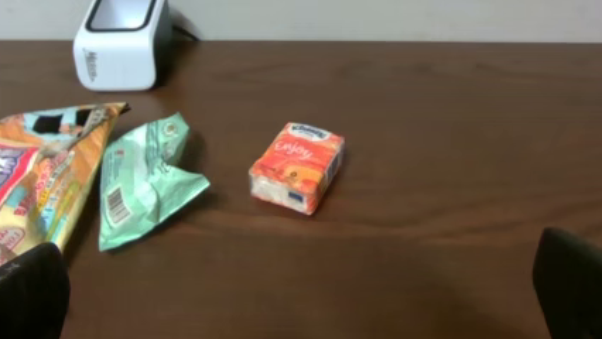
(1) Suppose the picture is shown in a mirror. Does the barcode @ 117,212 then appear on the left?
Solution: no
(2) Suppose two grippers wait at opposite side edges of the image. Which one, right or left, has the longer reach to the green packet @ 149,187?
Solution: right
